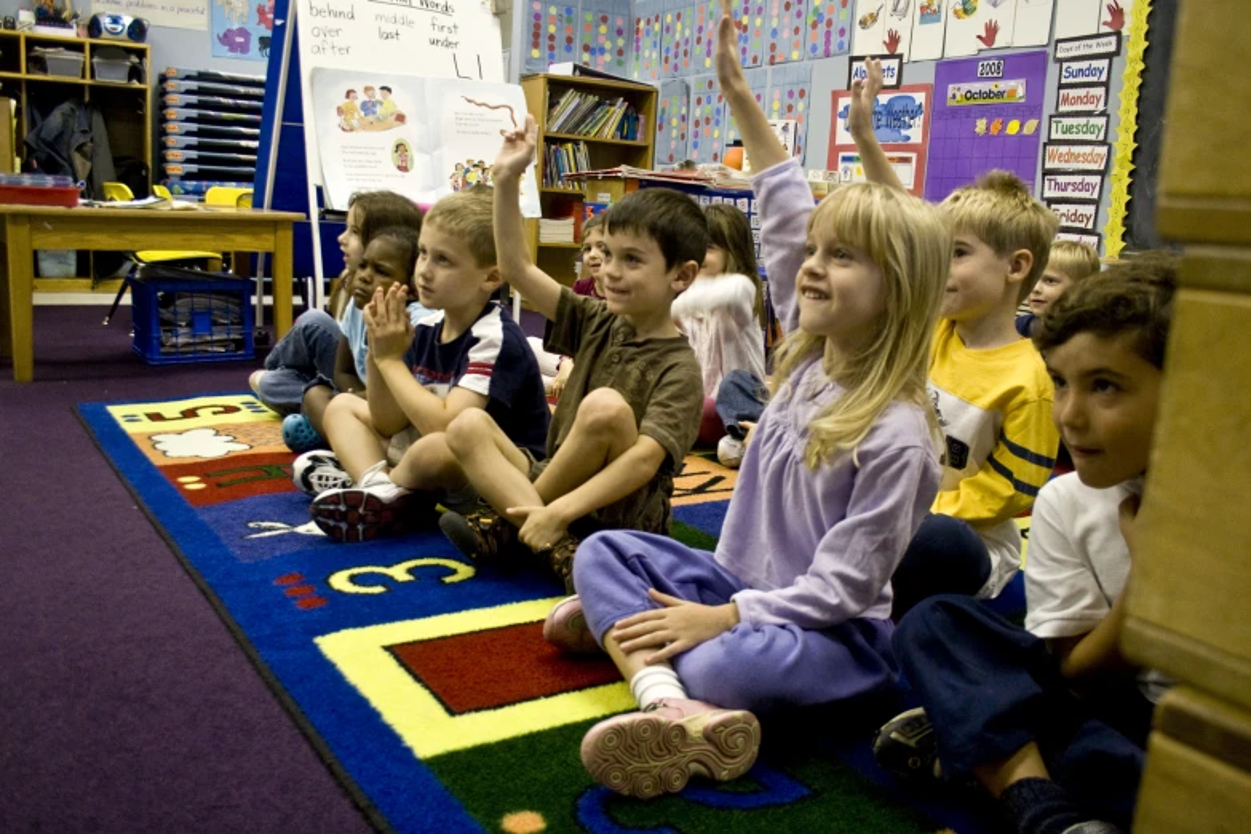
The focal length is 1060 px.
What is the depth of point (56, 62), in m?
6.168
